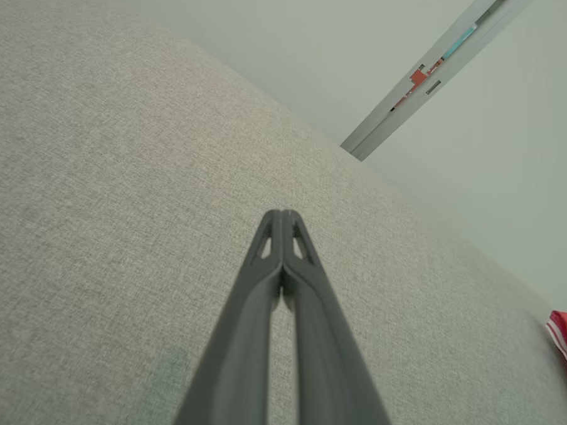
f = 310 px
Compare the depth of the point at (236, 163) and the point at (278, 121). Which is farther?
The point at (278, 121), by depth.

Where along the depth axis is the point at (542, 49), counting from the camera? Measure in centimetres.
58.4 cm.

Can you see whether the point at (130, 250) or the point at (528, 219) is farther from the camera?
I'd go with the point at (528, 219).

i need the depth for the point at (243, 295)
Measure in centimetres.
Looks like 6.8 cm.

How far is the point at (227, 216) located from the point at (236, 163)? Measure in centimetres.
It's about 6.3 cm.

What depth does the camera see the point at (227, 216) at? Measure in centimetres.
The camera is 22.4 cm from the point at (227, 216).

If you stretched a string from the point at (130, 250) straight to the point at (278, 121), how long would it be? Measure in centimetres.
Roughly 25.4 cm.

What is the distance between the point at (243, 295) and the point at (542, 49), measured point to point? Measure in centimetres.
I get 80.8 cm.

